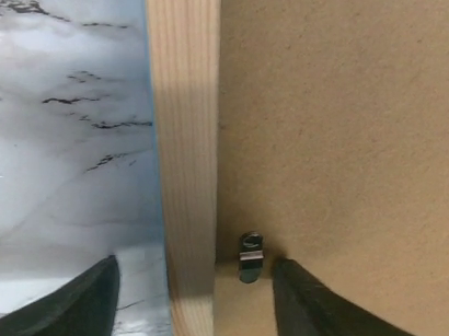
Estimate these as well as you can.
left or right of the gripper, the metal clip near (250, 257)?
Right
